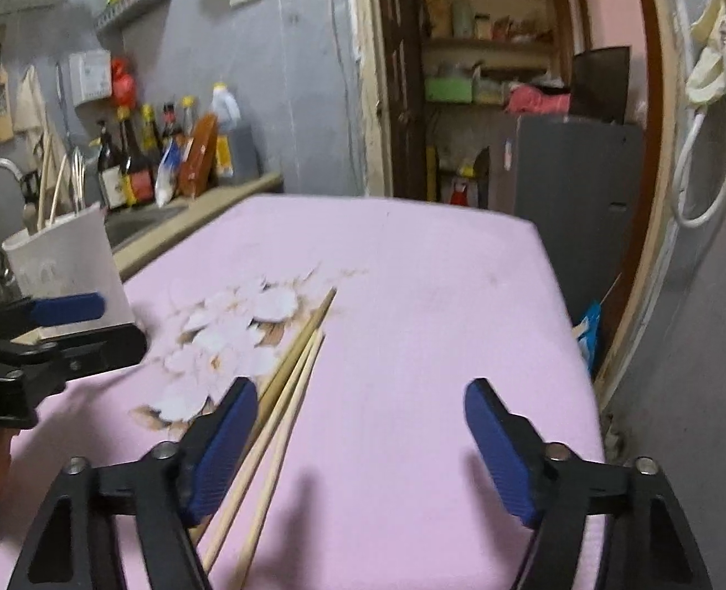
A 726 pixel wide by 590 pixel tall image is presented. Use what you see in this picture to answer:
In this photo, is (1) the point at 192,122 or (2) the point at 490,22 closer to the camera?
(1) the point at 192,122

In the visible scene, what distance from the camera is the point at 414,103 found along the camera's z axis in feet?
4.134

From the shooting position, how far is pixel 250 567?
4.35 inches

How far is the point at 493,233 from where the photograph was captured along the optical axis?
0.392m

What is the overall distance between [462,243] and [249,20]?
2.380 feet

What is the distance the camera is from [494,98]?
4.981 feet

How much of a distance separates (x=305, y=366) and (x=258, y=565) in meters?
0.137

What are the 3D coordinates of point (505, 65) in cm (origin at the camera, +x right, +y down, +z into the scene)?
(78.7, -125.6, 143.4)

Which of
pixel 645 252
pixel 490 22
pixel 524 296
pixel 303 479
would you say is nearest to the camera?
pixel 303 479

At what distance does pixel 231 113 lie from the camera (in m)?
0.644

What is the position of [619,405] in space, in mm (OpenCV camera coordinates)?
(796, 342, 794)

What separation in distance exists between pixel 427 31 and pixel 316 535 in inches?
81.63

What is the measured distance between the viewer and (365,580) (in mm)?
107

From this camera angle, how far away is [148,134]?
27.16 inches

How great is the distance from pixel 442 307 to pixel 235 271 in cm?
22.1

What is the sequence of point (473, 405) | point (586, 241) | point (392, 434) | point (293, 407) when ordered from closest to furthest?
point (473, 405)
point (392, 434)
point (293, 407)
point (586, 241)

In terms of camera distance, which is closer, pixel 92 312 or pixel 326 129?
pixel 92 312

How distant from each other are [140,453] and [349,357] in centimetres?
15.6

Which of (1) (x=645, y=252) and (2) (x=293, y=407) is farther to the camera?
(1) (x=645, y=252)

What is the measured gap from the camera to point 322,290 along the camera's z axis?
1.010 ft

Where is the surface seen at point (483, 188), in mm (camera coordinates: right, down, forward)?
(592, -523, 1544)

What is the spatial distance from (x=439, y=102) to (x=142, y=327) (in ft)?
6.010

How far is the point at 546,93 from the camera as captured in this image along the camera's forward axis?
4.266 ft
